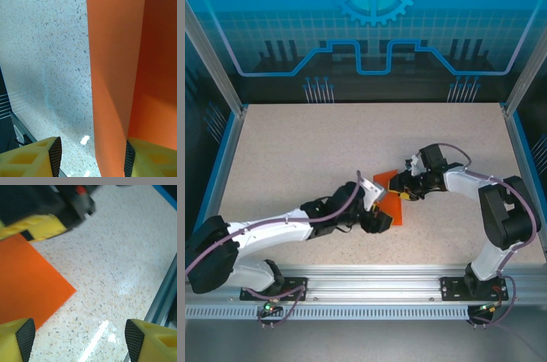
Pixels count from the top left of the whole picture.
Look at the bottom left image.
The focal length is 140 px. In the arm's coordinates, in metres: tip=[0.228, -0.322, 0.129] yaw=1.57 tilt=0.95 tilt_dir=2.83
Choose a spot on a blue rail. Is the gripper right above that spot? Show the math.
Blue rail: pixel (170, 288)
Spot straight below the gripper: (46, 331)
Offset right in the image ≈ 0.264 m
Offset up in the image ≈ 0.091 m
Image right, in the arm's axes = (cos(yaw), sin(yaw)) = (cos(1.57), sin(1.57)) = (0.001, 1.000)
Image up, in the arm's axes = (-sin(yaw), cos(yaw)) = (-1.000, 0.001)
Move = offset right × image right + offset up × image up = 0.264 × (0.001, 1.000) + 0.091 × (-1.000, 0.001) = (-0.091, 0.264) m
Target = tip + move = (0.228, -0.322) + (-0.091, 0.264) = (0.137, -0.058) m
Length of the move = √((-0.091)² + 0.264²) = 0.279 m
Lined up (within 0.02 m)? 0.279 ≥ 0.02, so no
